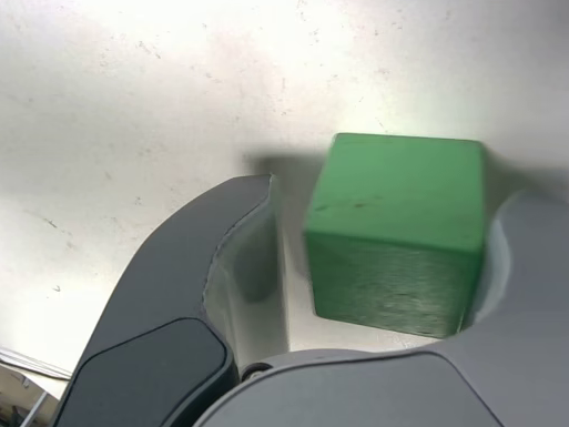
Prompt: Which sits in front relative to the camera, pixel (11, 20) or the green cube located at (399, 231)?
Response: The green cube located at (399, 231) is closest.

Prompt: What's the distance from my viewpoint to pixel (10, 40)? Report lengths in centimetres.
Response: Approximately 13.7 cm.

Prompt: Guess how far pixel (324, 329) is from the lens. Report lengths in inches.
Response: That's 8.2 in.

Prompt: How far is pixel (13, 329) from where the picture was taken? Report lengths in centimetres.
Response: About 35.4 cm.

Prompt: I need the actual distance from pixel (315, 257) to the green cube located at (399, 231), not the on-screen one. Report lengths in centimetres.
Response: Roughly 2.1 cm.

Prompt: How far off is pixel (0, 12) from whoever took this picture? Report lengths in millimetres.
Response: Roughly 130 mm from the viewpoint.

